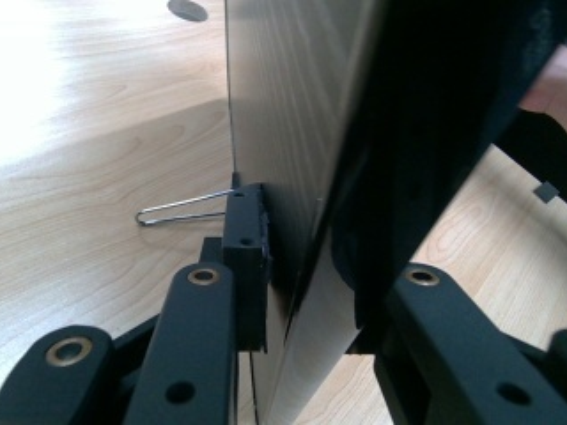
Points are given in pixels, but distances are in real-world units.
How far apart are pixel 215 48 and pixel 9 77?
0.686 ft

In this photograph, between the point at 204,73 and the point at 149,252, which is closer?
the point at 149,252

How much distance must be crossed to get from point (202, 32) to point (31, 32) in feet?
0.58

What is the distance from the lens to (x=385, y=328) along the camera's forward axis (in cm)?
7.7

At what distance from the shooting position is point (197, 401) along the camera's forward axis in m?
0.05

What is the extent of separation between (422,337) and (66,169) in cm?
26.7

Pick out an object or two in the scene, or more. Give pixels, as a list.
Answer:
- board [291, 133]

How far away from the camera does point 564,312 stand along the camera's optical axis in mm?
379

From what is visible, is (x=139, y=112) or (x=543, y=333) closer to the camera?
(x=139, y=112)

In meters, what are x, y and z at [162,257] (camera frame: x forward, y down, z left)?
(0.249, 0.030, 0.081)

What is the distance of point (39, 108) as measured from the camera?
11.03 inches

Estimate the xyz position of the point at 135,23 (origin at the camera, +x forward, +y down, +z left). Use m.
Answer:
(0.392, -0.200, 0.156)

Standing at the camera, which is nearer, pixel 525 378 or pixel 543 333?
pixel 525 378

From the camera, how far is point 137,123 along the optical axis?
31.1 centimetres

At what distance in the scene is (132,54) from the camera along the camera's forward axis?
1.187 feet

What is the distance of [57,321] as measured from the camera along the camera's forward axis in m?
0.20

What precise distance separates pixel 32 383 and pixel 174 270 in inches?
7.92

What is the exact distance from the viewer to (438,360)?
0.193 ft
